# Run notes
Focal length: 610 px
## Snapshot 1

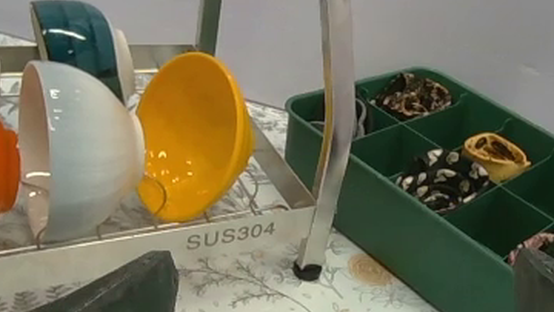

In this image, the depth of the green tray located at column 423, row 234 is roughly 0.471 m.
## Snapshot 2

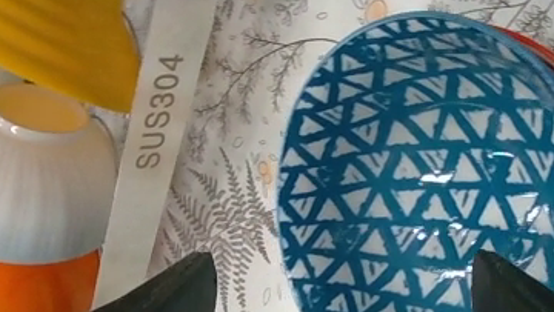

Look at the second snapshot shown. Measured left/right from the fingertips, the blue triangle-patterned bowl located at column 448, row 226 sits 0.036 m right.
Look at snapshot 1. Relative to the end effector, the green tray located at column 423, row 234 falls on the right.
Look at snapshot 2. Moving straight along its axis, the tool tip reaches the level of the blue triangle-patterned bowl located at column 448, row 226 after 0.045 m.
